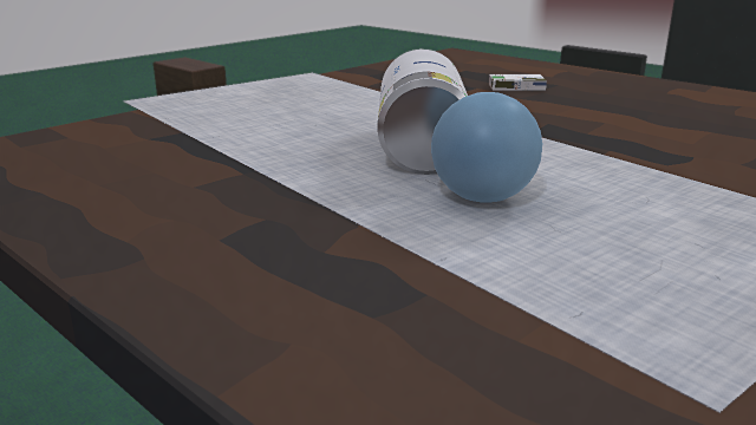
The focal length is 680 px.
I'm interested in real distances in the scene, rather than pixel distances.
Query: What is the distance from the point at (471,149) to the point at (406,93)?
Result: 7.9 cm
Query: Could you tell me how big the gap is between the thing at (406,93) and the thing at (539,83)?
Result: 15.1 cm
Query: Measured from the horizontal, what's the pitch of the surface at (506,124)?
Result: 50 degrees
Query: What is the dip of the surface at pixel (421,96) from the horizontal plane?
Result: 90 degrees
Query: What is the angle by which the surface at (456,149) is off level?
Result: 78 degrees
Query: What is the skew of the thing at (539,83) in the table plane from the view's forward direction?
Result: 89 degrees
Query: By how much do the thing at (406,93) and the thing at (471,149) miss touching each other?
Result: 0.6 cm
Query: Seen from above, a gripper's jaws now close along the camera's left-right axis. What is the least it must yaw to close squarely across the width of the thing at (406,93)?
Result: 1 degree
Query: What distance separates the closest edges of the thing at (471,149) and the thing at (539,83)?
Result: 27.3 cm
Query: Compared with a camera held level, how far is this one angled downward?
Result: 23 degrees
